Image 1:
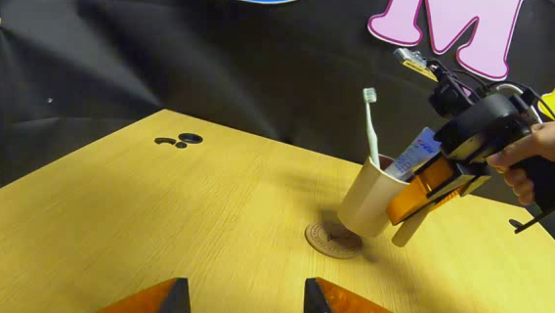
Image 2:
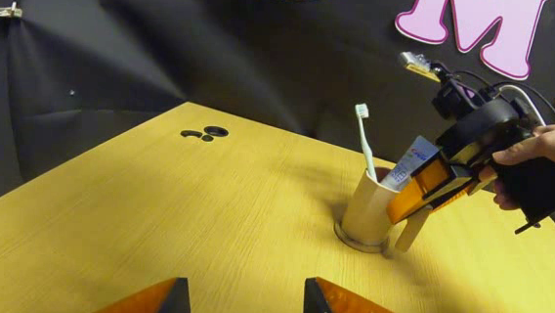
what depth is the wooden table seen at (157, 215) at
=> 36.7 centimetres.
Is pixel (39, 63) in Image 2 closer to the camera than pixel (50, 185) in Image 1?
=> Nope.
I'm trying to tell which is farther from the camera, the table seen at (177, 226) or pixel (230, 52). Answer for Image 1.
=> Pixel (230, 52).
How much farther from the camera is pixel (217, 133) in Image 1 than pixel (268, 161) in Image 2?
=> 13.8 centimetres.
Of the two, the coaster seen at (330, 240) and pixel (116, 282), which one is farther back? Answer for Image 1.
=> The coaster seen at (330, 240).
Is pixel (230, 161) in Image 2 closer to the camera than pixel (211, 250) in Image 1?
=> Nope.
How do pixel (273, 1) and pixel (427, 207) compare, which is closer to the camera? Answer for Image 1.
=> Pixel (427, 207).
